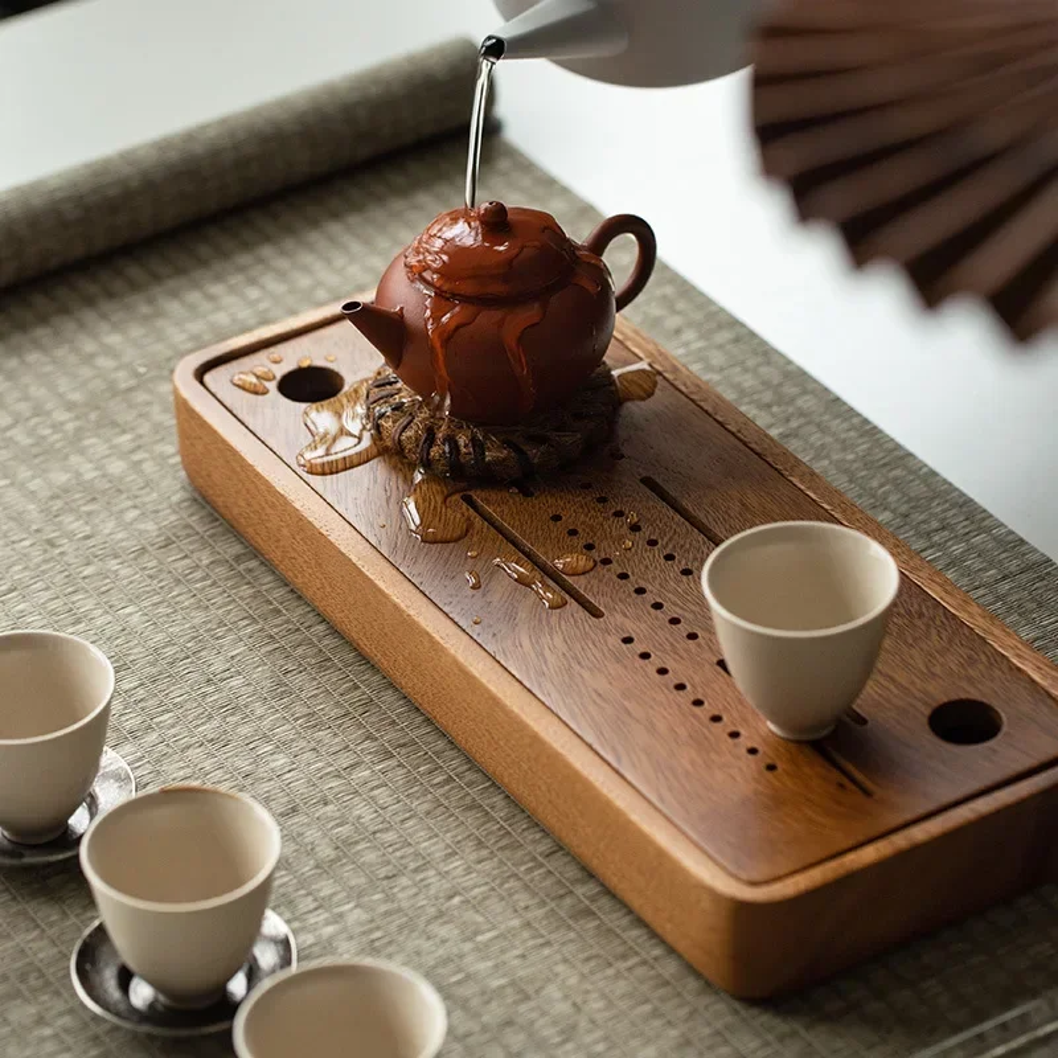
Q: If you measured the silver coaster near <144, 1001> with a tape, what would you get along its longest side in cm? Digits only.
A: 6.9
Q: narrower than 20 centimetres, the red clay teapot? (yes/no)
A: yes
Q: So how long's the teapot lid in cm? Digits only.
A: 5.9
